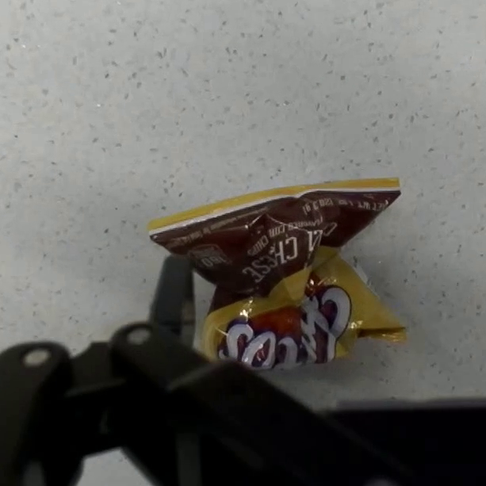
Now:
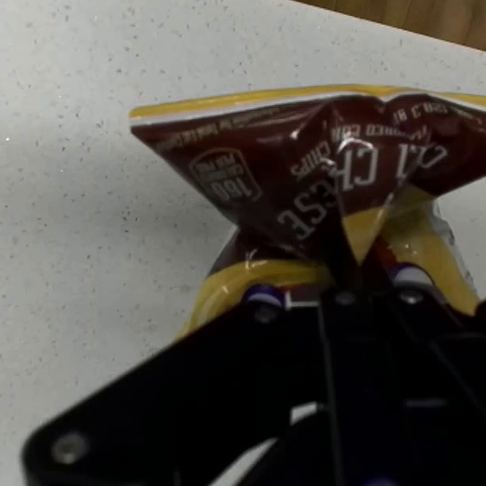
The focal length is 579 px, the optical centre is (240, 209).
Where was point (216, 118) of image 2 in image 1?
moved
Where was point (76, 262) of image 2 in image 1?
[89, 234]
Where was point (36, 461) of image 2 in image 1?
on the gripper
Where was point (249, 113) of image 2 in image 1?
moved
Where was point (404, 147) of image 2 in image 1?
moved
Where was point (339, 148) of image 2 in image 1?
moved
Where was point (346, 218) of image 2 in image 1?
moved
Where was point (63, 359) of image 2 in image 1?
hidden
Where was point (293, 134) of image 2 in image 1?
moved
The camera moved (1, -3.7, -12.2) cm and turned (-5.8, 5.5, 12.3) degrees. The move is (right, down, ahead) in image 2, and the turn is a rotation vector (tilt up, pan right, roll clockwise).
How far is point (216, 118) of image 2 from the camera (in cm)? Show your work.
Same point in image 1: it moved, so can't triangulate
Depth ≈ 14.8 cm
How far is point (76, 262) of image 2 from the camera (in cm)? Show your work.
Same point in image 1: (89, 234)
Lens distortion: small
With the camera's turn undone = (89, 234) rotated by (5.8, -5.5, -12.3) degrees = (32, 214)
Shift in y = 214 − 262 = -48 px
Pixels from centre = 214 − 209 = 5 px
Depth = (focal length × move down − pixels from centre × move ahead) / shift = (579 × (-3.7) − 5 × (-12.2)) / (-48) = (-2142.3 − (-61)) / (-48) = -2081.3 / (-48) = 43.4 cm
